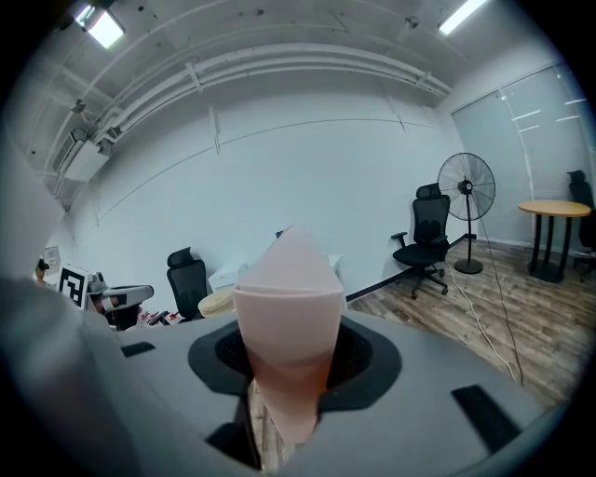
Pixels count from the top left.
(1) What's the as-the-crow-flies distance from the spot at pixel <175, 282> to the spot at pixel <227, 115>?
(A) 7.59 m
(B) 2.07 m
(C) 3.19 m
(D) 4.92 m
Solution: (B) 2.07 m
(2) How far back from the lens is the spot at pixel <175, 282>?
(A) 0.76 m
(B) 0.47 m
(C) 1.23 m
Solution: (C) 1.23 m
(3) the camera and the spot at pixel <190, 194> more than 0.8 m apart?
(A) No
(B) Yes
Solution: (B) Yes
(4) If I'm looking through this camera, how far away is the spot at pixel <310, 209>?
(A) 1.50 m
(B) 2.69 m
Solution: (A) 1.50 m
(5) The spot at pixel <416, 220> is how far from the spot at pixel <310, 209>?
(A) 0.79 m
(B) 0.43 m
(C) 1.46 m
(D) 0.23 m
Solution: (C) 1.46 m
